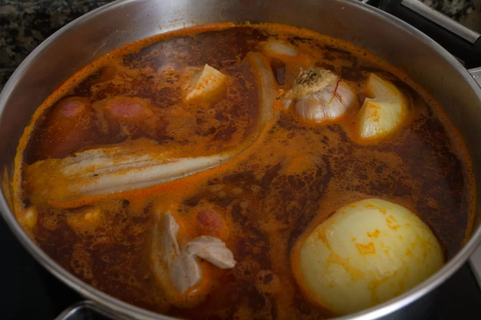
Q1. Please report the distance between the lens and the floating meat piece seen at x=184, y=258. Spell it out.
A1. Thirty-four centimetres

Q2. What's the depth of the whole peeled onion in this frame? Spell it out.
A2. Thirty-three centimetres

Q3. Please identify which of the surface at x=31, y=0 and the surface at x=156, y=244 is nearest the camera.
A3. The surface at x=156, y=244

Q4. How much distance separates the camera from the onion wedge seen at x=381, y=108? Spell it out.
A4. Forty-one centimetres

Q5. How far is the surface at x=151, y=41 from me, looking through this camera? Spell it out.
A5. Forty-nine centimetres

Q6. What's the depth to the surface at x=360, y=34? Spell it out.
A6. Forty-seven centimetres

